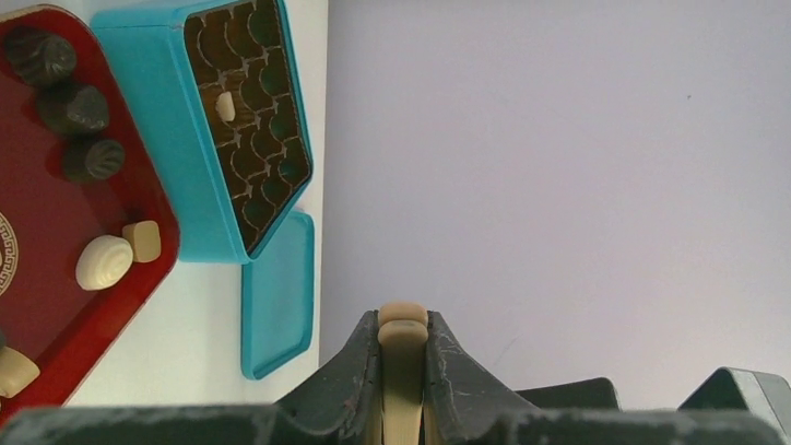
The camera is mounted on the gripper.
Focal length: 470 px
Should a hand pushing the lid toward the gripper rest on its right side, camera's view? no
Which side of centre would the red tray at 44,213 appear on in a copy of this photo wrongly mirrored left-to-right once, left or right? right
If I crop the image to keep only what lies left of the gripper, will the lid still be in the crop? yes
